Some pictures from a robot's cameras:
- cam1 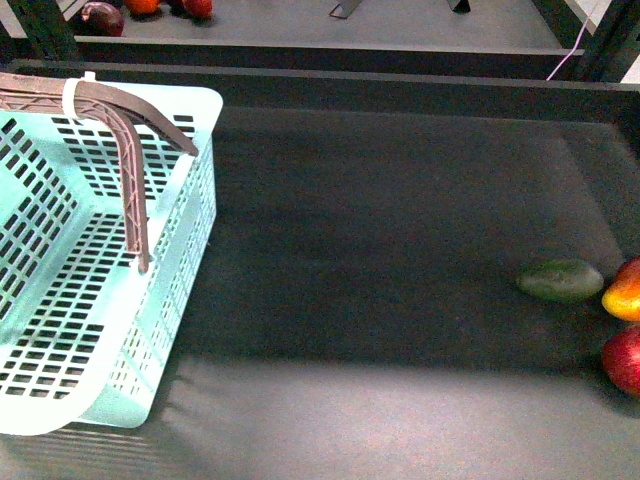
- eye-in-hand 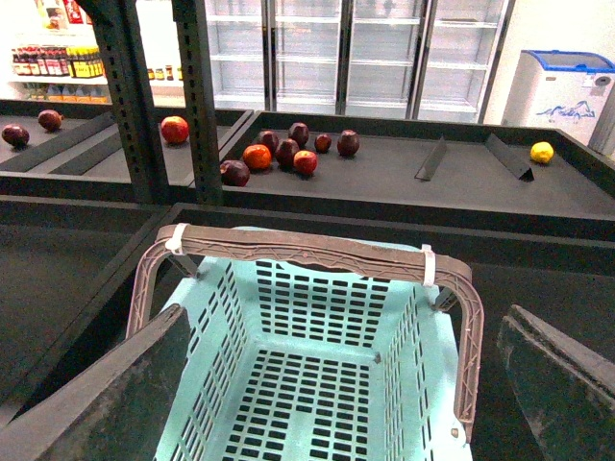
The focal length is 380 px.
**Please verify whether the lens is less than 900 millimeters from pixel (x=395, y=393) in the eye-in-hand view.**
yes

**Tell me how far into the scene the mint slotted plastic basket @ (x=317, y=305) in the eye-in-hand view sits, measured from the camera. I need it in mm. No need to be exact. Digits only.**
571

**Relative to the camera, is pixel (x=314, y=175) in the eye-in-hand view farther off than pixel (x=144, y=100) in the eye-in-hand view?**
yes

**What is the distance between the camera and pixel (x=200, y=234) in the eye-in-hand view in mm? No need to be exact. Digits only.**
328

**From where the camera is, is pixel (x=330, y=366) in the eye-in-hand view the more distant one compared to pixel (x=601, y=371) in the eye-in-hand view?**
yes

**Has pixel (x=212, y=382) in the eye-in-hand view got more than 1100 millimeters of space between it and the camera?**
no

